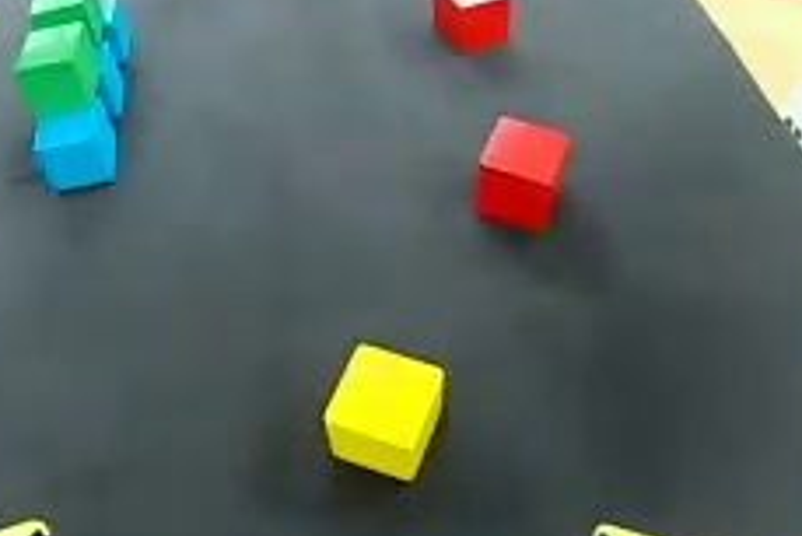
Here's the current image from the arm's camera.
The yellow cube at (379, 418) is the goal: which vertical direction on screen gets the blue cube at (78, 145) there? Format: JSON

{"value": "down"}

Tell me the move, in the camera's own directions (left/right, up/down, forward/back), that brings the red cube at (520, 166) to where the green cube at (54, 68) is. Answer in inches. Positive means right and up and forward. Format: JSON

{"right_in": -7.7, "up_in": 1.9, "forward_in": 1.0}

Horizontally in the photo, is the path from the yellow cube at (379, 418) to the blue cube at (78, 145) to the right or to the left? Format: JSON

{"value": "left"}

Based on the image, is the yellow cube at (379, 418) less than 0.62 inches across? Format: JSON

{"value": false}

